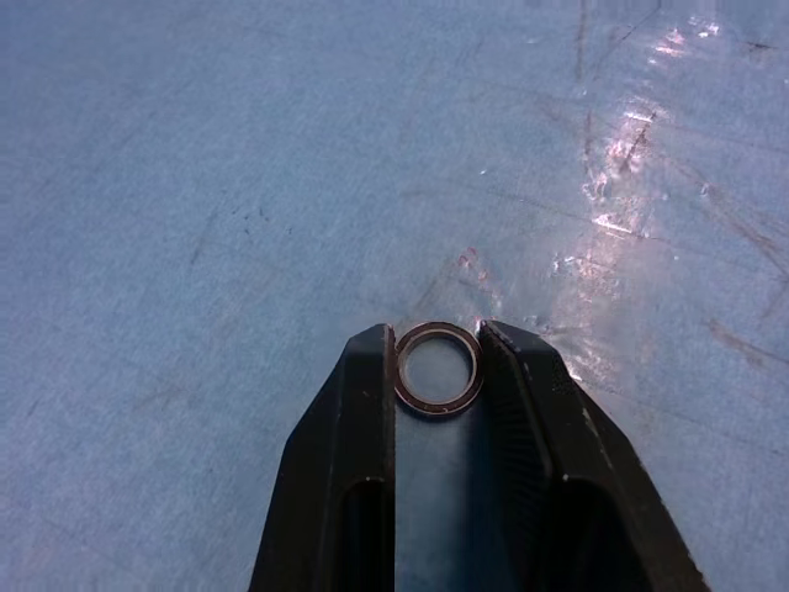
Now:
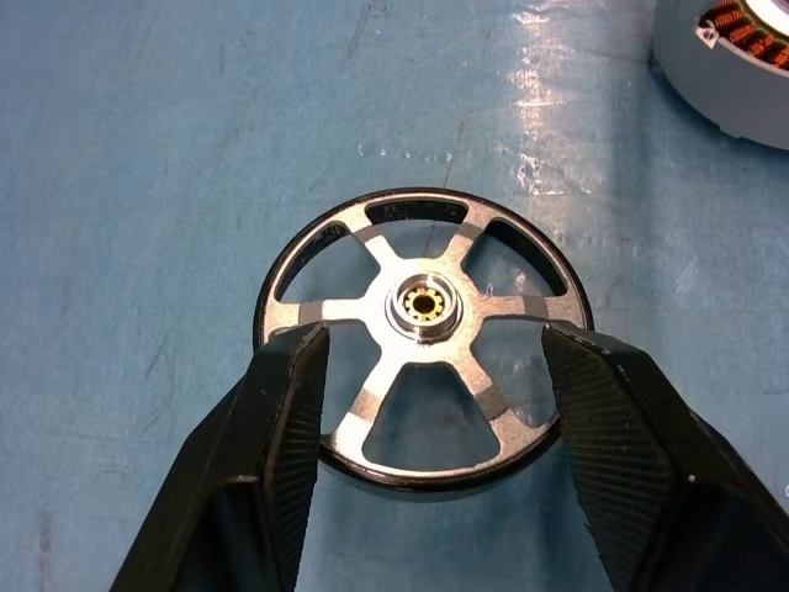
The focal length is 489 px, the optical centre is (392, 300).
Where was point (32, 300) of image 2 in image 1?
out of view
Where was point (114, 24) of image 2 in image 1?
[95, 115]
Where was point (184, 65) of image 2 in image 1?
[148, 230]
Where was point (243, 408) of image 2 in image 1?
on the gripper
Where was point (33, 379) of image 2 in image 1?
out of view
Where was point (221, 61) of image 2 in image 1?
[199, 249]
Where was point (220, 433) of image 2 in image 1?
on the gripper
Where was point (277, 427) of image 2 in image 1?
on the gripper
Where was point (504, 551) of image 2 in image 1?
out of view
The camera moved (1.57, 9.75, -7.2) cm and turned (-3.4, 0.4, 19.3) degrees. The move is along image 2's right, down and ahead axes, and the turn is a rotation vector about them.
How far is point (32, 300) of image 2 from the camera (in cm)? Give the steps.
Same point in image 1: out of view, so can't triangulate
Estimated depth ~ 18.3 cm
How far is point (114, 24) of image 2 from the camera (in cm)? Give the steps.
Same point in image 1: (95, 115)
Lens distortion: small
Without the rotation = (95, 115) rotated by (3.4, -0.4, -19.3) degrees = (34, 194)
Disparity in y = 194 - 24 = 170 px
Pixels from centre = 194 - 300 = -106 px
Depth = (focal length * move down - pixels from centre * move ahead) / disparity = (489 * 9.75 - (-106) * (-7.2)) / 170 = (4767.75 - 763.2) / 170 = 4004.55 / 170 = 23.6 cm
